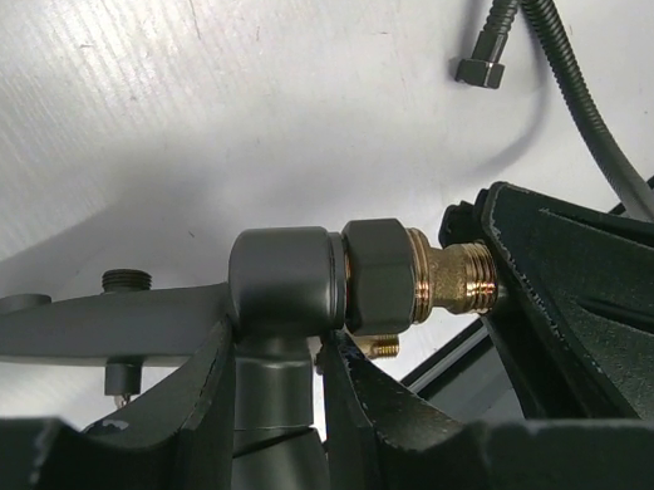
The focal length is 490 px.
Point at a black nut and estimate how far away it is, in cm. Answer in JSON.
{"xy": [377, 243], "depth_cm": 13.3}
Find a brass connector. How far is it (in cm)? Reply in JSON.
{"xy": [455, 277], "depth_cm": 13.8}
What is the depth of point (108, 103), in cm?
19.5
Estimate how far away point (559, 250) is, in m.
0.133
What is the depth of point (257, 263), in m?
0.130
